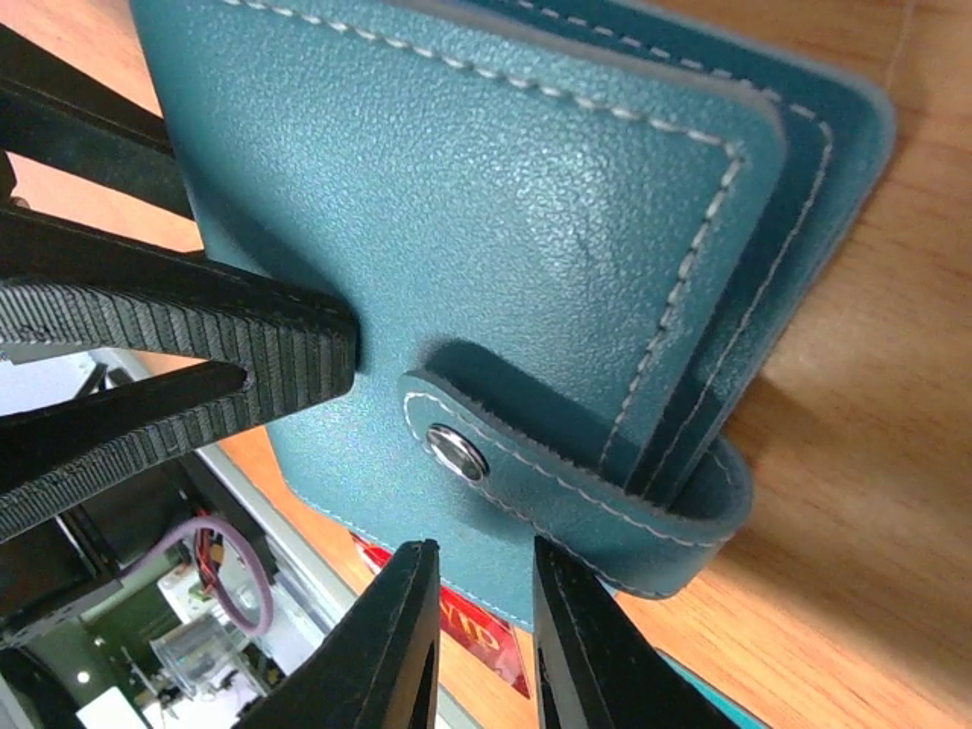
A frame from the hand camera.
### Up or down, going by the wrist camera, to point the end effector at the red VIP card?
down

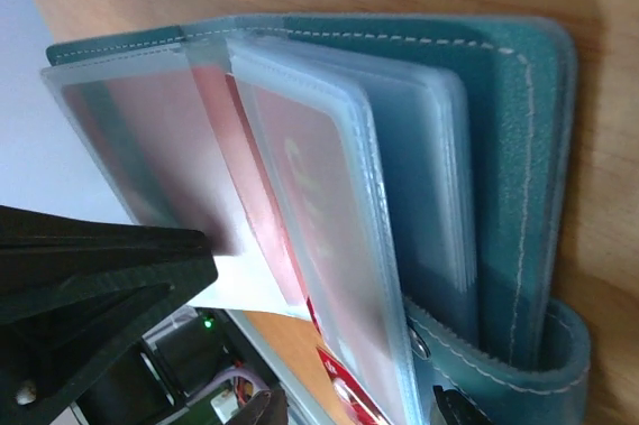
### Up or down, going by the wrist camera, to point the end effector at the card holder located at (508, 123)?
up

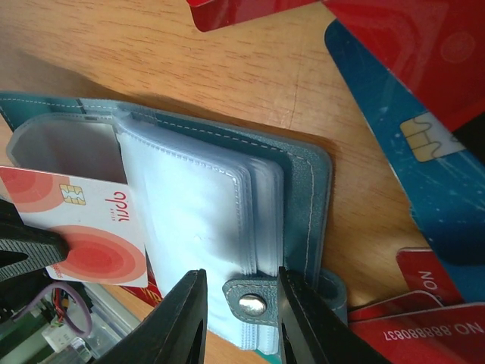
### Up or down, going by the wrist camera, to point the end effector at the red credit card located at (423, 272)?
up

